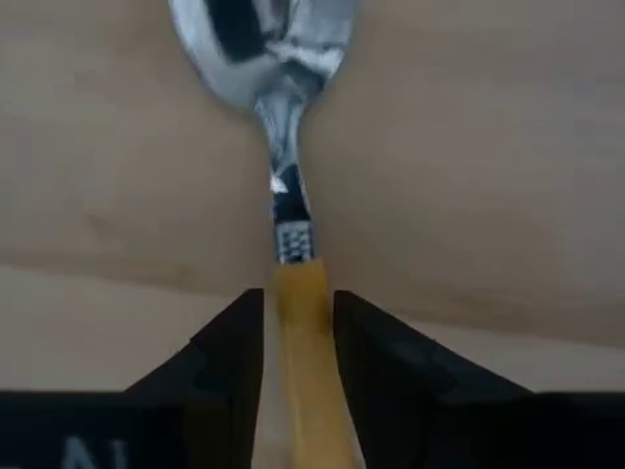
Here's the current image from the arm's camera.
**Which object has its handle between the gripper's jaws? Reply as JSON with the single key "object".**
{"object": "spoon"}

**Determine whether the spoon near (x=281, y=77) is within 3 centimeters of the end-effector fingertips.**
no

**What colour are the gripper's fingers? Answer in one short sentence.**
The gripper's fingers are black.

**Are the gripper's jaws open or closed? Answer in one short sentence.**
The gripper's jaws are open, with a gap between them.

